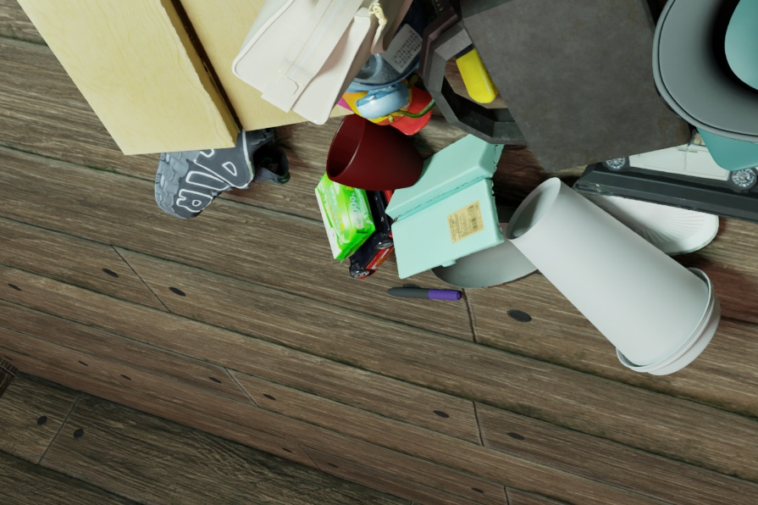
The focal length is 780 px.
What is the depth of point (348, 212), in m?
0.936
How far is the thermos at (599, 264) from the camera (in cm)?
82.4
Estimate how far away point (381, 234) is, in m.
0.969
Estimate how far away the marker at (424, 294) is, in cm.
117.7
